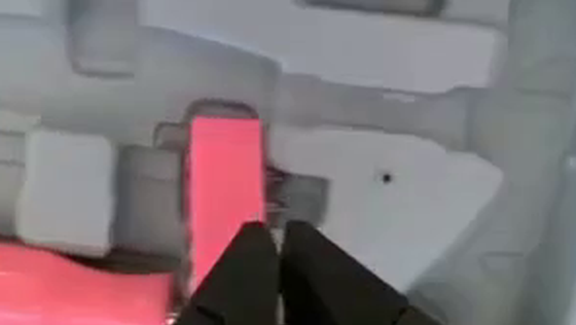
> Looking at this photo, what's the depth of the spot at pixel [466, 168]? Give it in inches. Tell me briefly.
The spot at pixel [466, 168] sits 6.8 inches from the camera.
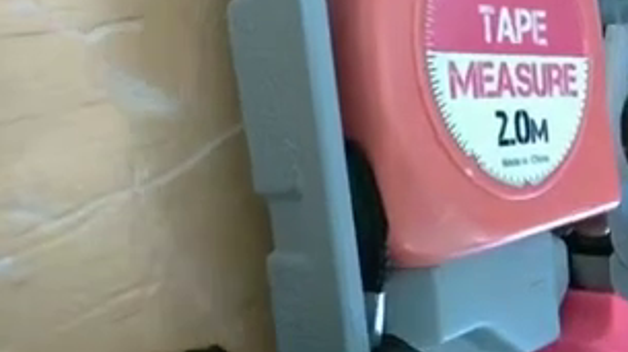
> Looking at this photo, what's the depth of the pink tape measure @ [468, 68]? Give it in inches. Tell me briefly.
The pink tape measure @ [468, 68] sits 4.2 inches from the camera.
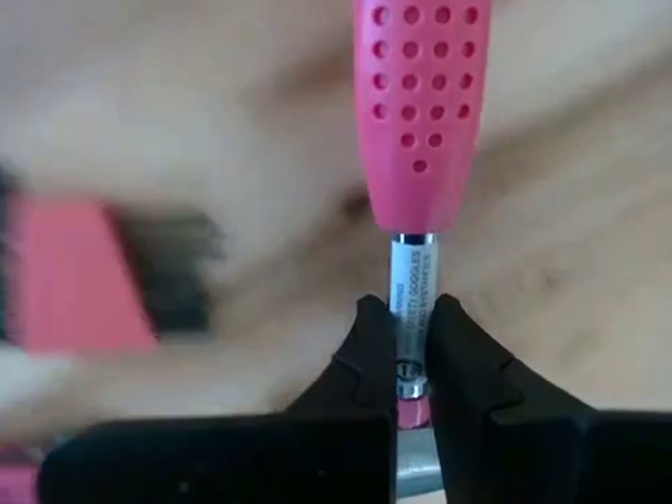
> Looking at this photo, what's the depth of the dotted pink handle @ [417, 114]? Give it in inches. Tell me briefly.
The dotted pink handle @ [417, 114] sits 3.0 inches from the camera.
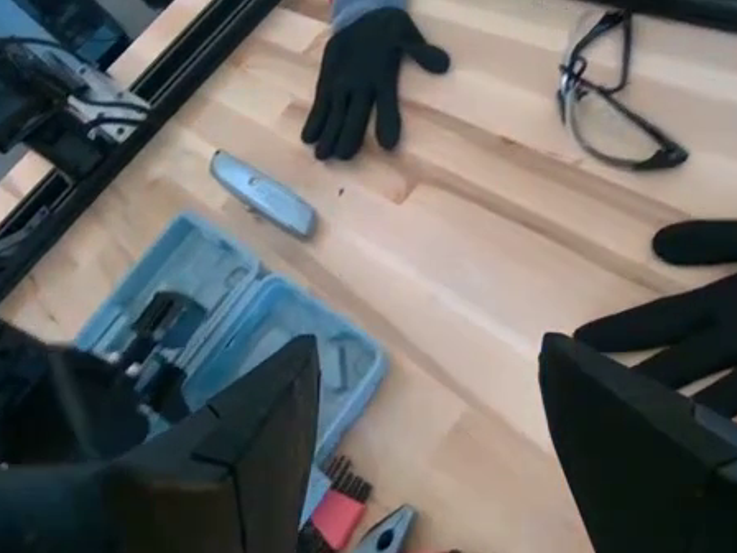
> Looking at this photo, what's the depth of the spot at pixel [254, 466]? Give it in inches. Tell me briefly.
The spot at pixel [254, 466] sits 2.6 inches from the camera.
